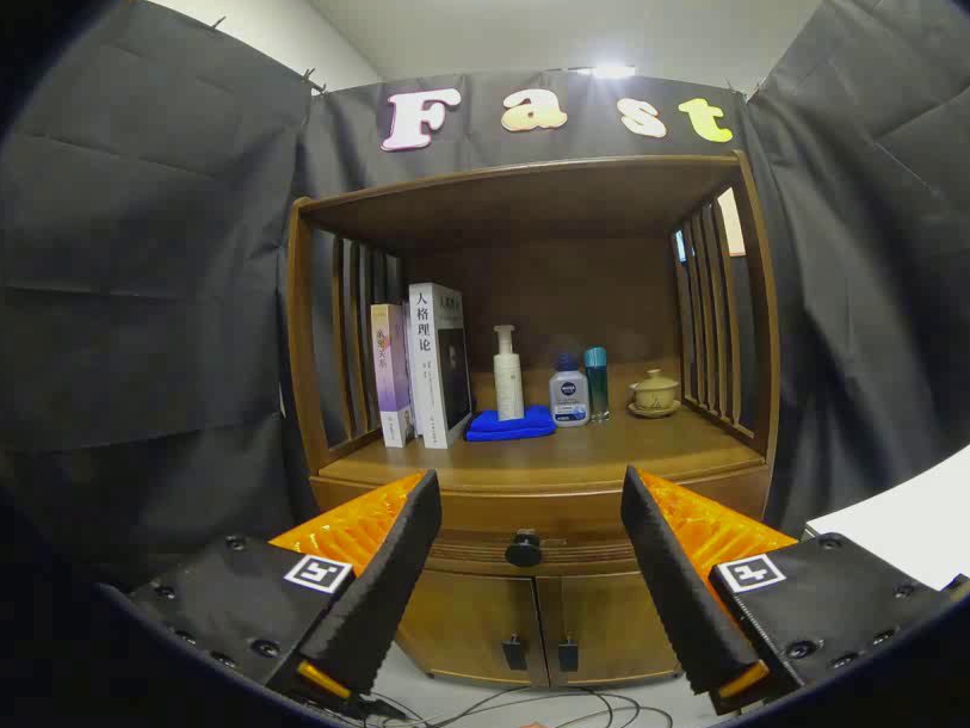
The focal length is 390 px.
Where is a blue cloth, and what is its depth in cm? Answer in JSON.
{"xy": [489, 429], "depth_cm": 55.6}
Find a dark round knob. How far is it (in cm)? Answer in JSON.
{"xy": [521, 554], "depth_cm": 30.0}
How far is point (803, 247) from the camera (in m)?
1.047
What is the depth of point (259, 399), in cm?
77.3
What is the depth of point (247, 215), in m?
0.856
